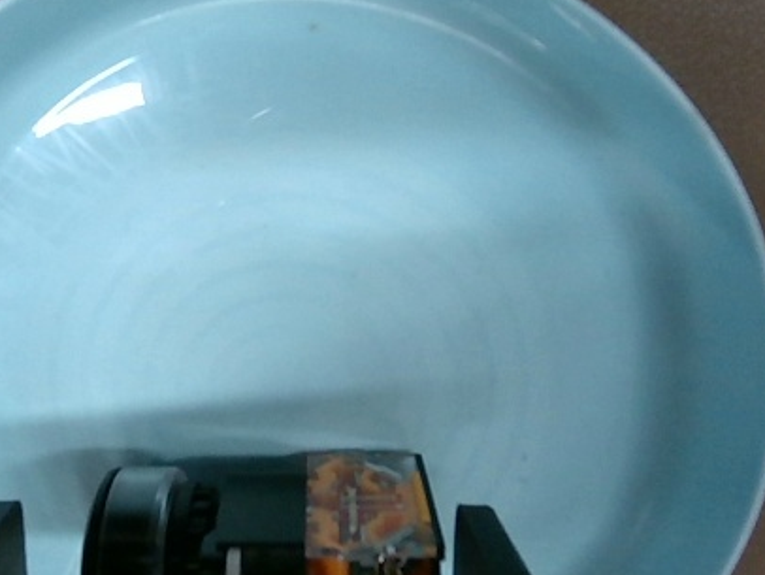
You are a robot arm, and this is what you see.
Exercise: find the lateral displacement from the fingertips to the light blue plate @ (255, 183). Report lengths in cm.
0.5 centimetres right
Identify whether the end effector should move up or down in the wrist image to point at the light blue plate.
up
